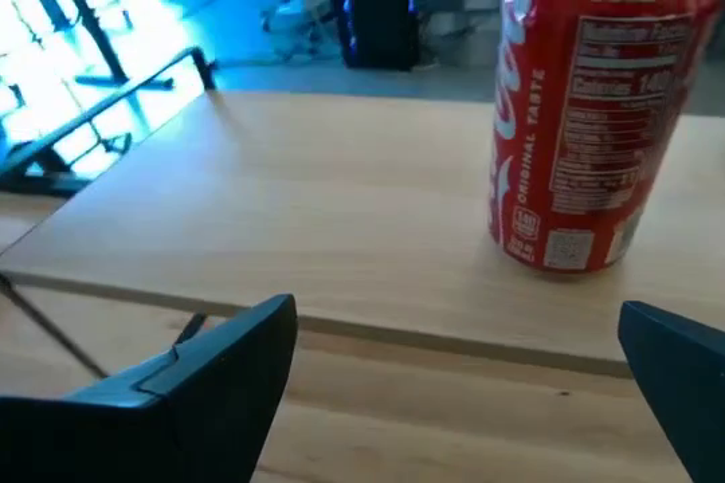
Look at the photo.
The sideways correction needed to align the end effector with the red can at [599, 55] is 4 centimeters to the right.
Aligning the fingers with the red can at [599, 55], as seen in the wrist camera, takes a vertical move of 6 centimeters up.
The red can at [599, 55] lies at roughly 12 centimeters from the camera.
